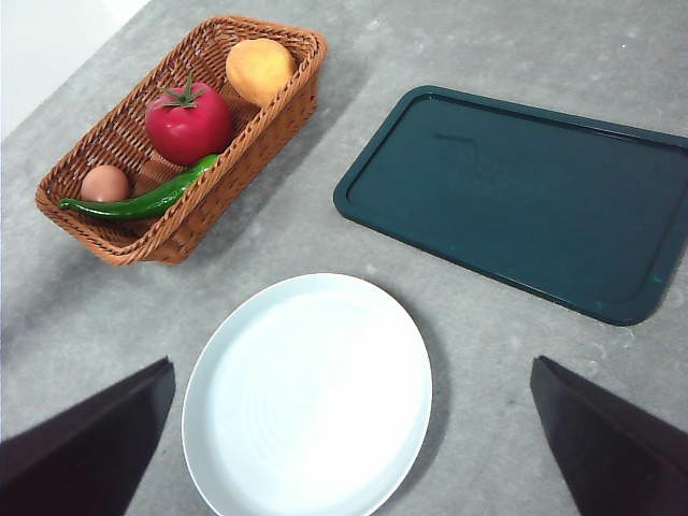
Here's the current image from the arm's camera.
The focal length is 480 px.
How far back from the lens is the point at (633, 251)? I need it in cm.
33.5 cm

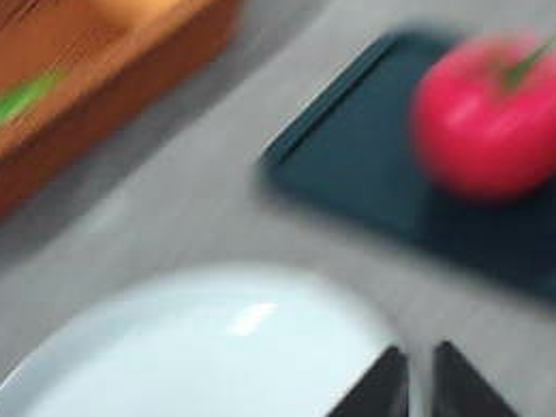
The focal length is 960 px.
How far back from the lens is the point at (251, 20)? I need it in cm.
64.9 cm

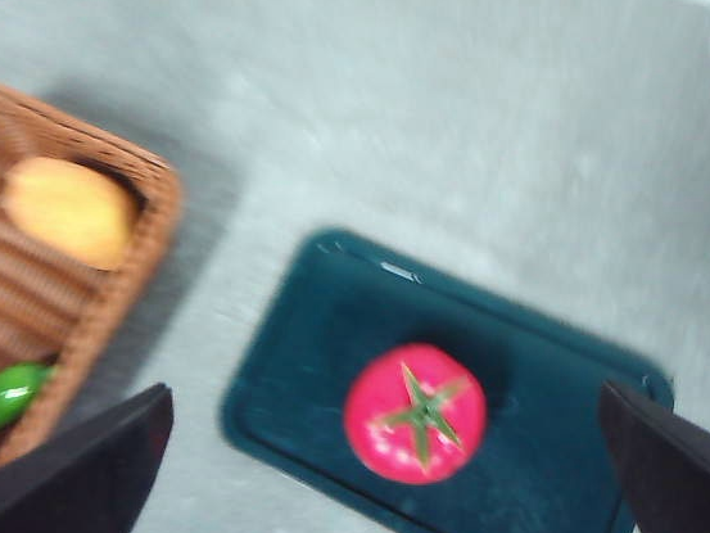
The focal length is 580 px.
How far back from the lens is the point at (172, 276)? I need it in cm.
42.2 cm

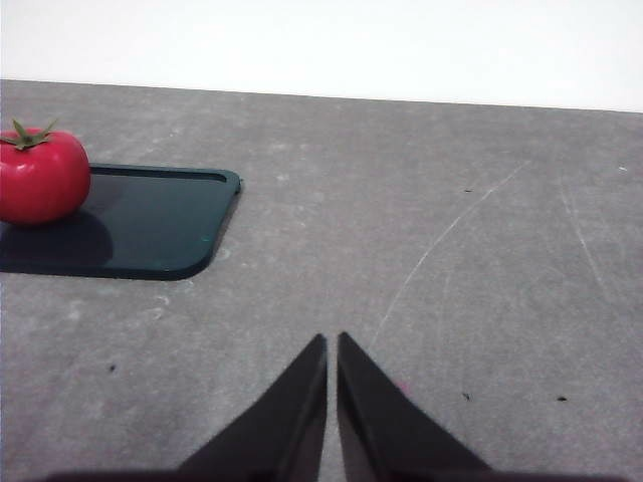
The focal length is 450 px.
How far back from the lens is the point at (27, 77)? I need it in cm.
68.2 cm

